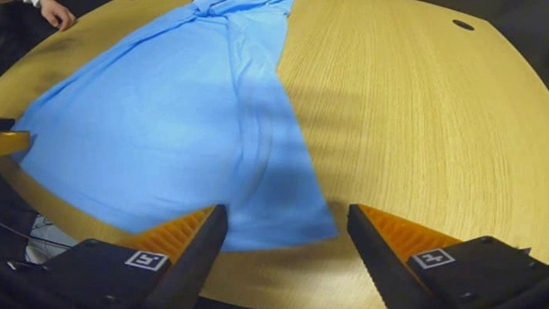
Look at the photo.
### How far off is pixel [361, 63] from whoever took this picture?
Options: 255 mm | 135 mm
255 mm

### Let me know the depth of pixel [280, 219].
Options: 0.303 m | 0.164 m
0.164 m

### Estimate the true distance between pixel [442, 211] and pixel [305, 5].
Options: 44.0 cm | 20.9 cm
44.0 cm

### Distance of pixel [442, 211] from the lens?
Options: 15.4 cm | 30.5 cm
15.4 cm

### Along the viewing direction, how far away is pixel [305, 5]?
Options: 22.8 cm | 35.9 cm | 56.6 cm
35.9 cm

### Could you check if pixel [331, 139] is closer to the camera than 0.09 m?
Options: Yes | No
No

